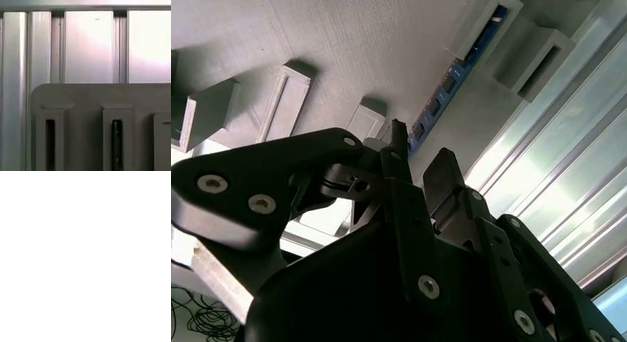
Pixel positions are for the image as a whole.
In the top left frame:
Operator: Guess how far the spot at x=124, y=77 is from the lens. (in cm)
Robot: 19.5 cm
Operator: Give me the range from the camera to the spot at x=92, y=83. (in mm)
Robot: 194 mm
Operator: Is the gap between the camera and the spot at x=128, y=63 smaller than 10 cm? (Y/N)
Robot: N
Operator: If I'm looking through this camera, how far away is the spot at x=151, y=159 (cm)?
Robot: 18.8 cm
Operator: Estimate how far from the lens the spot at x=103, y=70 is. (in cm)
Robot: 19.4 cm
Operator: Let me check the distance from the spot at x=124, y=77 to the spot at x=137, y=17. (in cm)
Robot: 3.8 cm
